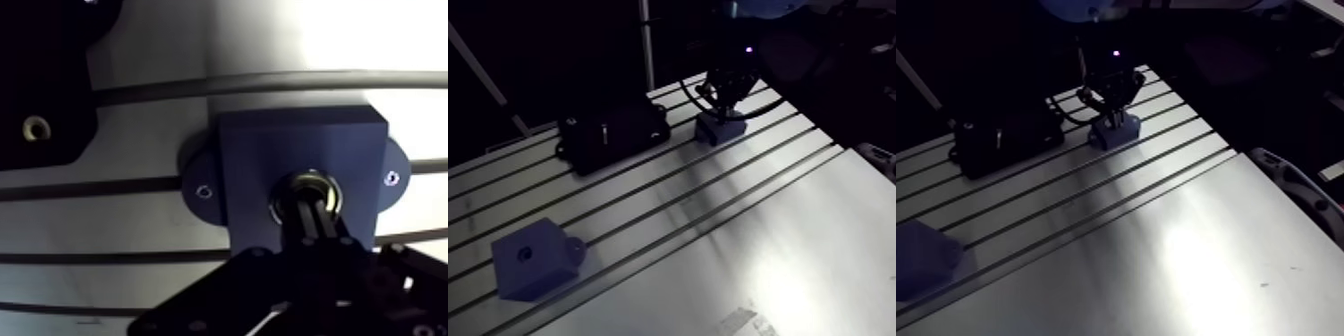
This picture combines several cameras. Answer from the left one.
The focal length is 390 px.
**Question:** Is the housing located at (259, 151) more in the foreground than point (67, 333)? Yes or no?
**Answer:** Yes.

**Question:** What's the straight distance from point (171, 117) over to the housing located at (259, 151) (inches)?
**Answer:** 1.9 inches.

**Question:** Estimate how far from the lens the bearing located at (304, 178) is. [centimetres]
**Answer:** 16.8 centimetres.

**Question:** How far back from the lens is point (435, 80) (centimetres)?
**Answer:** 17.7 centimetres.

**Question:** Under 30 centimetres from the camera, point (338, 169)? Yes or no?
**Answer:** Yes.

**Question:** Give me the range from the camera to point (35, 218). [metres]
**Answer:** 0.214 metres.

